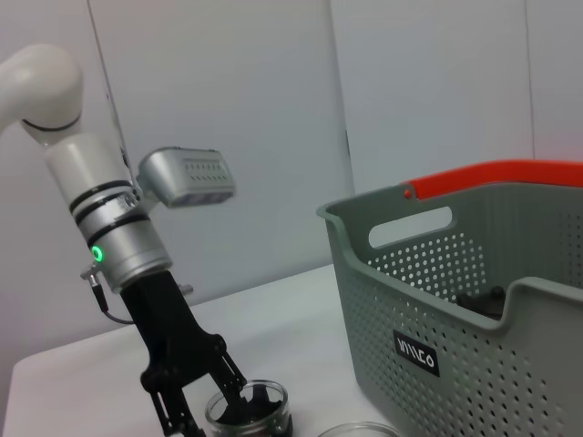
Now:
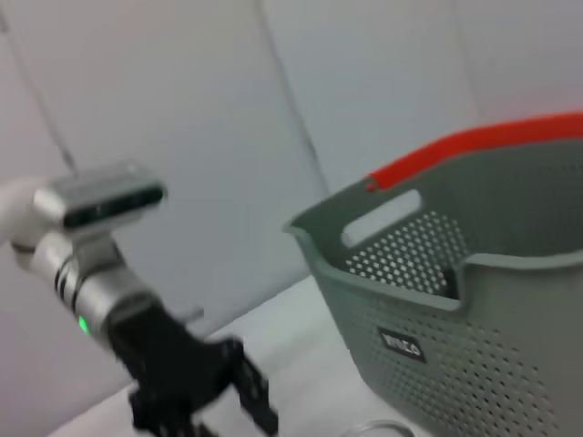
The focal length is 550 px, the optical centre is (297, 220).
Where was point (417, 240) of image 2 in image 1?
[440, 258]
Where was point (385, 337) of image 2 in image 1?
[400, 342]
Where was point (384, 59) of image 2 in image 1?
[447, 73]
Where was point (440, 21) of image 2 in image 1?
[516, 47]
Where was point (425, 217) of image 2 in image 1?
[453, 236]
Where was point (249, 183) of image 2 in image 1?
[278, 164]
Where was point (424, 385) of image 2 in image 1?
[427, 398]
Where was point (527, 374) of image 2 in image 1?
[550, 409]
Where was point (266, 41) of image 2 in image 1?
[329, 28]
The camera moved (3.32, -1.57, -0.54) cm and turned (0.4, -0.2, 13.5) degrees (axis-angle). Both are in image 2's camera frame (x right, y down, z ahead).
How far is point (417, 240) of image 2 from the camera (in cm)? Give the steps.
Match in image 1: (440, 258)
Lens distortion: small
With the camera's turn undone = (440, 258) rotated by (-0.4, 0.2, -13.5) degrees = (447, 227)
Parallax in x = 447 − 417 = 30 px
Pixels from centre = 447 − 297 = 150 px
Depth = (focal length × move right − pixels from centre × move ahead) ÷ parallax = (550 × 3.32 − 150 × (-0.54)) ÷ 30 = (1826 − (-81)) ÷ 30 = 1907 ÷ 30 = 63.6 cm
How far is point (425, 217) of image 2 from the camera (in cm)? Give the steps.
Match in image 1: (453, 236)
Lens distortion: small
With the camera's turn undone = (453, 236) rotated by (-0.4, 0.2, -13.5) degrees = (455, 203)
Parallax in x = 455 − 425 = 30 px
Pixels from centre = 455 − 297 = 158 px
Depth = (focal length × move right − pixels from centre × move ahead) ÷ parallax = (550 × 3.32 − 158 × (-0.54)) ÷ 30 = (1826 − (-85.32)) ÷ 30 = 1911.32 ÷ 30 = 63.7 cm
